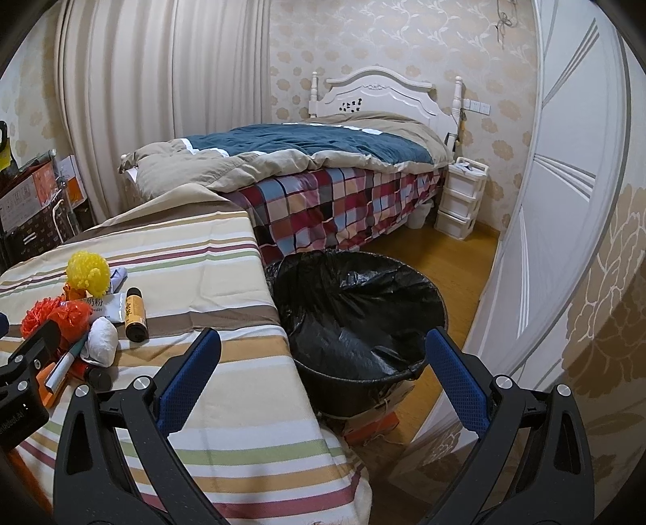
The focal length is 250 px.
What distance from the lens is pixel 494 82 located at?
120.2 centimetres

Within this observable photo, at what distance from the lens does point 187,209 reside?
0.414m

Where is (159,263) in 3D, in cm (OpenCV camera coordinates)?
(-22.6, 0.4, 28.9)

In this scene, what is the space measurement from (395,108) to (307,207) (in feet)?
5.707

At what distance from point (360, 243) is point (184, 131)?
1.799 metres

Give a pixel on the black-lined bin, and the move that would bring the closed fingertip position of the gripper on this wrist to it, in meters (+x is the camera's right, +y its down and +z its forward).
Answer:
(359, 323), offset (0.065, 0.079, 0.315)

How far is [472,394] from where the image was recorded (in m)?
0.064

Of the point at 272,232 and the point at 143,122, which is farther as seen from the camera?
the point at 143,122

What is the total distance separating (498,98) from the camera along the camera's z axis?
125.4cm

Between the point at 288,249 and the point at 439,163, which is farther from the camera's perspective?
the point at 439,163

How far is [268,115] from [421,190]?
1.848m

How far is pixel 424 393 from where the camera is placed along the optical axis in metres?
0.773

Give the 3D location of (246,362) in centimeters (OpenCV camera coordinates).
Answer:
(-6.3, 8.3, 18.5)

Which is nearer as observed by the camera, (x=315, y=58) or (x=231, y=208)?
(x=231, y=208)

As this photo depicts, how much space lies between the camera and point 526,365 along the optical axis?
18.8 centimetres

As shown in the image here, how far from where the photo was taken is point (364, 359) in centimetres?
40.5

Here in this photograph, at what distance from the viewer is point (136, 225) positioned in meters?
0.377

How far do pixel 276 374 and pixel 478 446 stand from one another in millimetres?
164
